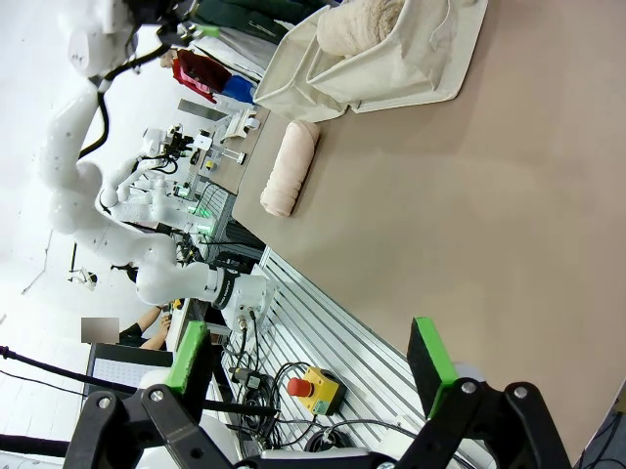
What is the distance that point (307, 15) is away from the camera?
1.712 m

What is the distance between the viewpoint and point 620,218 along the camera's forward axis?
0.721 feet

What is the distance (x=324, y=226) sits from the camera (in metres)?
0.639

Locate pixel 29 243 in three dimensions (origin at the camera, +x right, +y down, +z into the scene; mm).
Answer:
(-3946, 31, 3822)

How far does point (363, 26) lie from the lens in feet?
1.404

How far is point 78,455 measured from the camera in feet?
0.218

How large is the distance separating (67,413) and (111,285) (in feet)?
6.871

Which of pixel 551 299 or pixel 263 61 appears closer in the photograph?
pixel 551 299

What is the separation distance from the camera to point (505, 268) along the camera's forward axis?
0.316 metres

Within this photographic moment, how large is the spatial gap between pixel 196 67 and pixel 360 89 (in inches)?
128.25

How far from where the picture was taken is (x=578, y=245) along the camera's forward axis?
0.829 feet

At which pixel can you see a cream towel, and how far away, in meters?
[289, 166], 0.739 meters

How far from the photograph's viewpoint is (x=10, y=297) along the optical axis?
3332mm

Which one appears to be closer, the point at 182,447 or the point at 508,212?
the point at 182,447

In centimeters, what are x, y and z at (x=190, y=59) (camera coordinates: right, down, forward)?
(-123.3, -182.8, 308.6)

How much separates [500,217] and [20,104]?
18.278 ft

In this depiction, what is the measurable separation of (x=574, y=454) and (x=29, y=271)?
5.564 meters

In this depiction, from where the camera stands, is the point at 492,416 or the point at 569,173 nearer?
the point at 492,416
